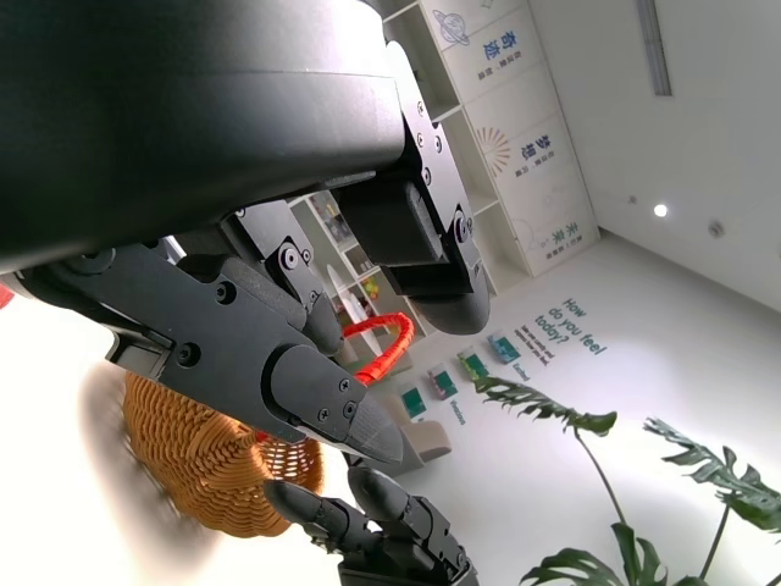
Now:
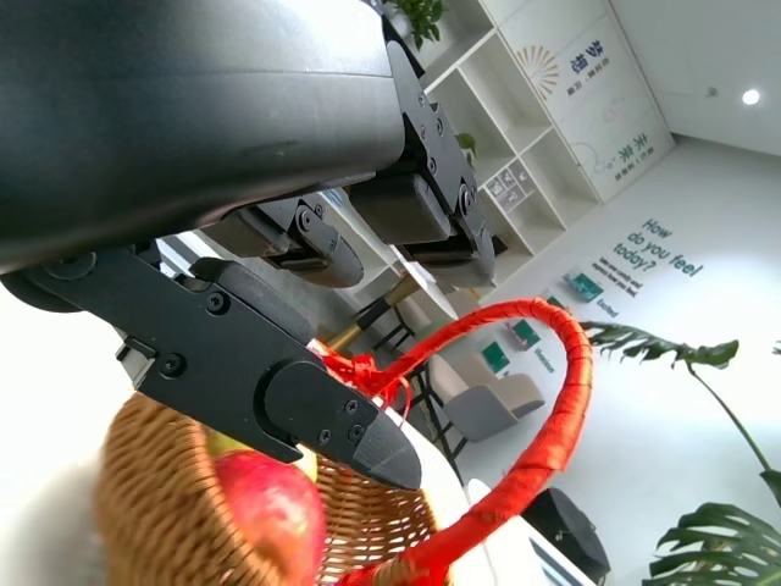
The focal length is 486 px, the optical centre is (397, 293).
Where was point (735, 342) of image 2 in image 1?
[614, 413]
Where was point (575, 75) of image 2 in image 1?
[524, 160]
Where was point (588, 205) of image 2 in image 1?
[520, 276]
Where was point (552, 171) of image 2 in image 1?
[492, 240]
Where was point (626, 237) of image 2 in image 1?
[547, 311]
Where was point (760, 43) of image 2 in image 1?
[670, 169]
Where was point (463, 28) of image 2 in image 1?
[433, 99]
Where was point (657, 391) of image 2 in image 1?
[551, 453]
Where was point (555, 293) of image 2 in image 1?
[478, 351]
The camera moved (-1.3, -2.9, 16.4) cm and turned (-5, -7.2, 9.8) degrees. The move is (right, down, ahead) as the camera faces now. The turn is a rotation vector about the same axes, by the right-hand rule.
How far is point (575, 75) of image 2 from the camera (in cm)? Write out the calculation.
In image 1: (524, 160)
Lens distortion: small
Without the rotation = (524, 160) rotated by (5, 7.2, -9.8) degrees = (566, 80)
Parallax in x = 566 - 575 = -9 px, too small to triangulate
Depth by eye ≈ 333.8 cm
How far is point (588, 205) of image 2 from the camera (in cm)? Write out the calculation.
In image 1: (520, 276)
Lens distortion: small
Without the rotation = (520, 276) rotated by (5, 7.2, -9.8) degrees = (580, 205)
Parallax in x = 580 - 588 = -8 px, too small to triangulate
Depth by eye ≈ 389.7 cm
